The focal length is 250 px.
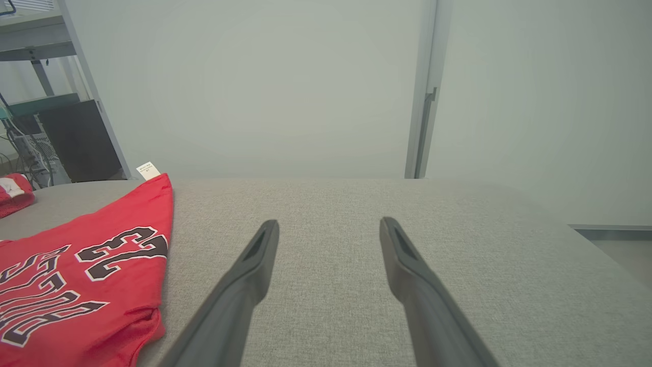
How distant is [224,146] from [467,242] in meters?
0.750

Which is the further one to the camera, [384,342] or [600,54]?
[600,54]

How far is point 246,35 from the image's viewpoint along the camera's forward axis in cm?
65.8

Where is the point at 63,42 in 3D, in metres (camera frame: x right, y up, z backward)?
(-0.900, 0.555, -0.808)

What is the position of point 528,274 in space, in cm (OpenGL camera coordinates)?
(21.3, -7.5, -25.8)

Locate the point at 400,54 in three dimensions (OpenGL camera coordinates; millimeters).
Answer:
(194, 389, -649)

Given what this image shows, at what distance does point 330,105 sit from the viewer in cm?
72.5

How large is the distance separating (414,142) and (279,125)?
0.411 metres

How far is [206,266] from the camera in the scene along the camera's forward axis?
10.71 inches

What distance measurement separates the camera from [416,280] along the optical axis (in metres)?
0.076

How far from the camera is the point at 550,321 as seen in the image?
0.696ft

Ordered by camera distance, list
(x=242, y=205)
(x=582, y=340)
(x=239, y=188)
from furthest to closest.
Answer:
(x=239, y=188)
(x=242, y=205)
(x=582, y=340)

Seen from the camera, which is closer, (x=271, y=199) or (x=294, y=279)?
(x=294, y=279)

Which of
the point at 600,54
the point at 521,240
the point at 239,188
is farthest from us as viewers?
the point at 600,54

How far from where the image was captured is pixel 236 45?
2.199ft

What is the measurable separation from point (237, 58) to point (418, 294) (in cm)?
79.3

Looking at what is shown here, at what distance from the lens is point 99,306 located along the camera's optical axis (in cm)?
21.1

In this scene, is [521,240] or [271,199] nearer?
[521,240]

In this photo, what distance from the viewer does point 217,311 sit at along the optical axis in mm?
65

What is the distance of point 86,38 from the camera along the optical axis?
0.690m

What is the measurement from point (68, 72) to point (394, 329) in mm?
3365

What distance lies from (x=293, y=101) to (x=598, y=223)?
3.621 ft

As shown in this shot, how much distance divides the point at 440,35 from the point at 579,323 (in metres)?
0.670
